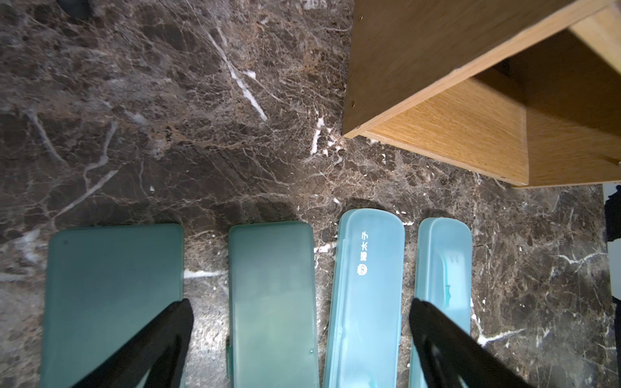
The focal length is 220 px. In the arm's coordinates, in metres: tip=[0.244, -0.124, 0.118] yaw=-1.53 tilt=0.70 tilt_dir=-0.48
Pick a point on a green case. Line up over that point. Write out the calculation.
Green case: at (272, 285)
Spot straight below the gripper: (266, 271)
Error right in the picture: about 0.006 m
Error up in the picture: about -0.010 m
Picture right, in the arm's axes = (cos(yaw), sin(yaw)) = (cos(-1.53), sin(-1.53)) = (0.041, -0.999)
Picture up, in the arm's axes = (-sin(yaw), cos(yaw)) = (0.999, 0.041)
Move = error right * picture right + error up * picture up = 0.006 * (0.041, -0.999) + (-0.010) * (0.999, 0.041) = (-0.010, -0.006) m
Goal = tip + move = (0.244, -0.124) + (-0.010, -0.006) = (0.234, -0.130) m
Length of the move = sqrt((-0.010)^2 + (-0.006)^2) = 0.012 m
Lined up before moving (within 0.02 m)? 0.012 < 0.02, so yes
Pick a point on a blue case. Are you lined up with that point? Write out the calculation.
Blue case: at (365, 302)
Spot straight below the gripper: (266, 271)
Error right in the picture: about 0.097 m
Error up in the picture: about -0.035 m
Picture right, in the arm's axes = (cos(yaw), sin(yaw)) = (cos(-1.53), sin(-1.53)) = (0.041, -0.999)
Picture up, in the arm's axes = (-sin(yaw), cos(yaw)) = (0.999, 0.041)
Move = error right * picture right + error up * picture up = 0.097 * (0.041, -0.999) + (-0.035) * (0.999, 0.041) = (-0.031, -0.098) m
Goal = tip + move = (0.244, -0.124) + (-0.031, -0.098) = (0.213, -0.222) m
Length of the move = sqrt((-0.031)^2 + (-0.098)^2) = 0.103 m
Lined up (within 0.02 m)? 0.103 >= 0.02, so no
